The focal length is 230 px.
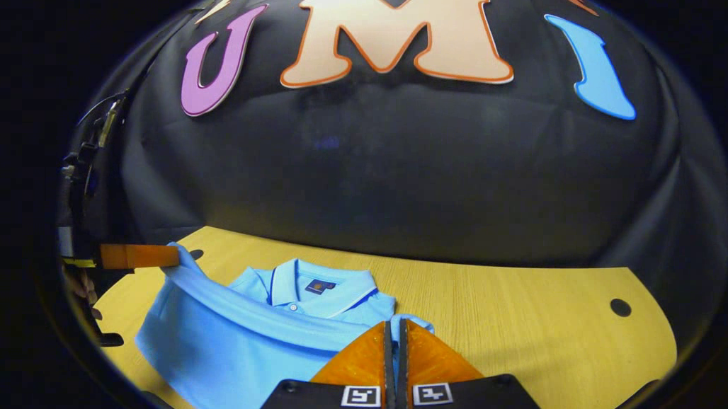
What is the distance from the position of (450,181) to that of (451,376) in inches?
11.39

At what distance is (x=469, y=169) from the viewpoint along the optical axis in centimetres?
29.5

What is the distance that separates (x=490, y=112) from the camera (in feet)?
0.852

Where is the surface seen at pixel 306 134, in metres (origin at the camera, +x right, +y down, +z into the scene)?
(-0.093, -0.127, 0.338)

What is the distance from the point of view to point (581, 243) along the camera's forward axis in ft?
0.872

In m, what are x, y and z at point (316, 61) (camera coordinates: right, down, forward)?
(-0.084, -0.256, 0.284)

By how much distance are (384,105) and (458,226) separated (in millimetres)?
235

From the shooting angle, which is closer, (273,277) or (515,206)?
(515,206)

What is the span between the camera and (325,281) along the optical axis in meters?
0.339

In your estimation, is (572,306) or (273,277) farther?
(273,277)

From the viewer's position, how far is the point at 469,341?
0.182m

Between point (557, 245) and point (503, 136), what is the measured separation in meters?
0.239

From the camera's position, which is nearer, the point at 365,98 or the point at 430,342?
the point at 430,342

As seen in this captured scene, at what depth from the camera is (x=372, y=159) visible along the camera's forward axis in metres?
0.329

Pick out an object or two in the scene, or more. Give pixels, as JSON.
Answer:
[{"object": "shirt", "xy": [240, 345]}]

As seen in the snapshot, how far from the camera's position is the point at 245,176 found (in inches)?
15.68

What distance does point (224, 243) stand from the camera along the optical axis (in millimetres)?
433

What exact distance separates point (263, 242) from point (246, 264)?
86 millimetres
